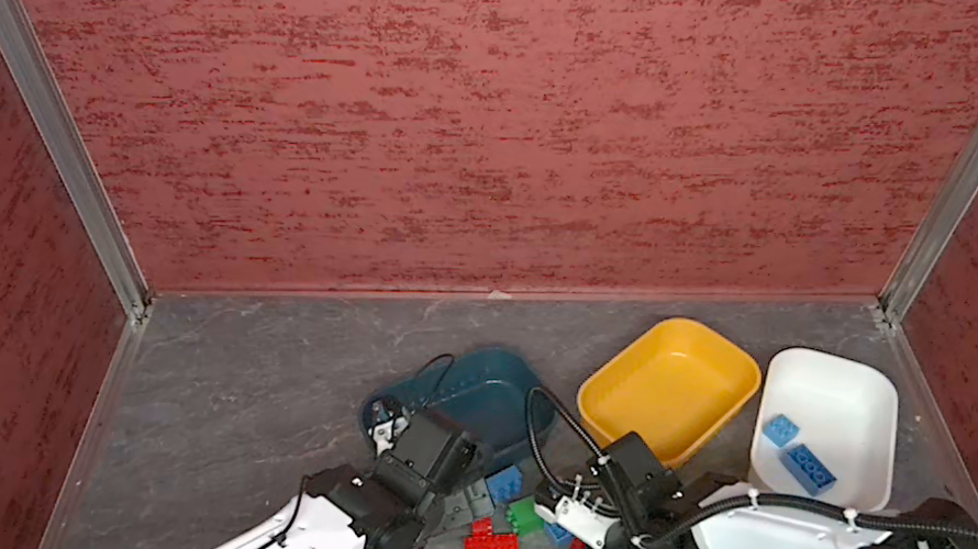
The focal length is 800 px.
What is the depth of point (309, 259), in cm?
122.4
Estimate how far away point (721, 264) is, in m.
1.219
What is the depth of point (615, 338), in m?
1.204
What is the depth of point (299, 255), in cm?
122.3
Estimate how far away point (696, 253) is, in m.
1.198
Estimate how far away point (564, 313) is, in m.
1.227
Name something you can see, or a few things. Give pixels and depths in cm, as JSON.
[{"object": "red lego flat near bin", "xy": [486, 547], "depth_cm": 95.5}, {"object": "blue lego near white bin", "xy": [799, 460], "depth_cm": 102.9}, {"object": "small blue lego", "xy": [779, 428], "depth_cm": 106.2}, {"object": "green lego near teal bin", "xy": [521, 518], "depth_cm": 97.4}, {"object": "blue lego near teal bin", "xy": [506, 485], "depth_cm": 100.3}, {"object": "dark teal plastic bin", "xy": [497, 395], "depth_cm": 111.3}]
